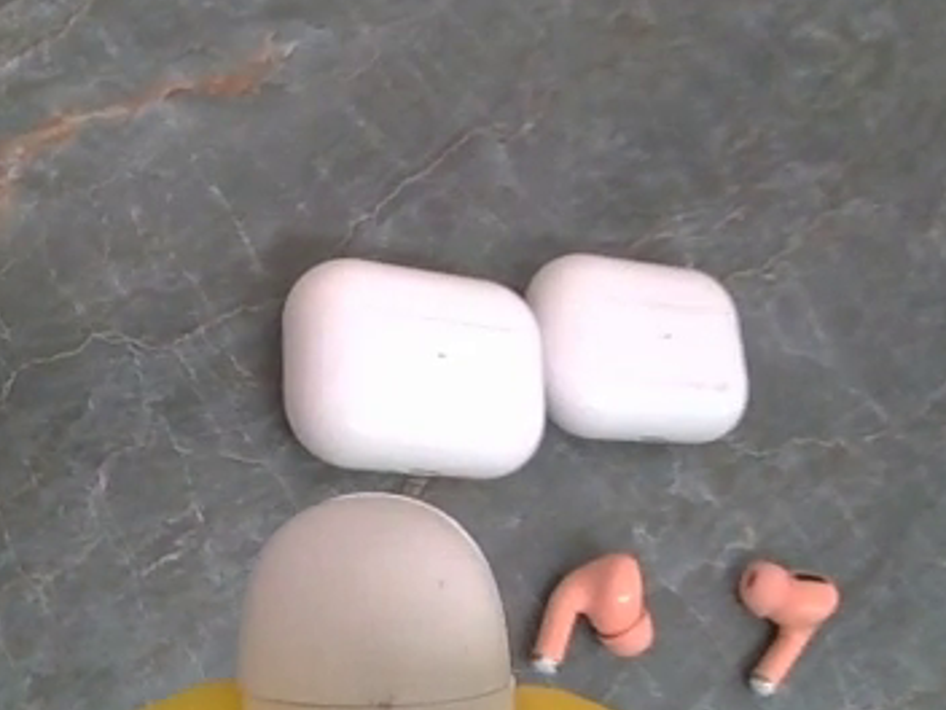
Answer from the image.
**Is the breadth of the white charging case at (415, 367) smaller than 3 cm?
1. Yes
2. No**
2

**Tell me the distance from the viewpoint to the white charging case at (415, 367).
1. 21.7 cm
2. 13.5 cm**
1

